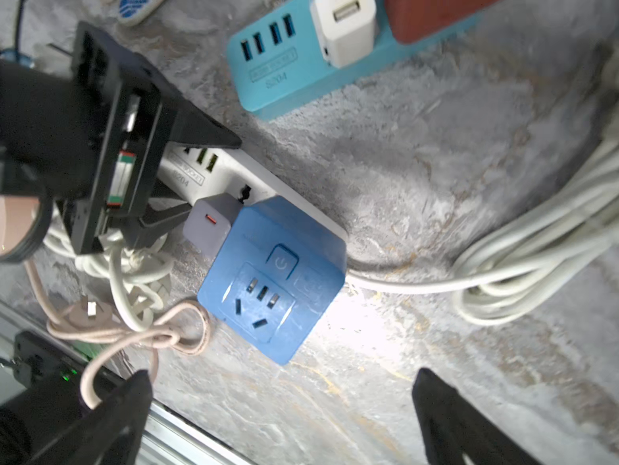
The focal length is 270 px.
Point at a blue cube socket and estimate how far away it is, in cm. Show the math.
Location: (274, 280)
Edges: (225, 241), (324, 311)
Size in pixels = sqrt((324 - 225)^2 + (311 - 241)^2) = 121 px
True size ≈ 6.0 cm
Depth = focal length * true size / size in pixels = 270 * 6.0 / 121 = 13.4 cm
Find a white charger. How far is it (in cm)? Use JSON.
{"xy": [343, 18], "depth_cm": 12.6}
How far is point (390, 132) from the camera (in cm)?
19.0
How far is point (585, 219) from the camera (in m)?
0.167
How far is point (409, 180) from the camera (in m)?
0.191
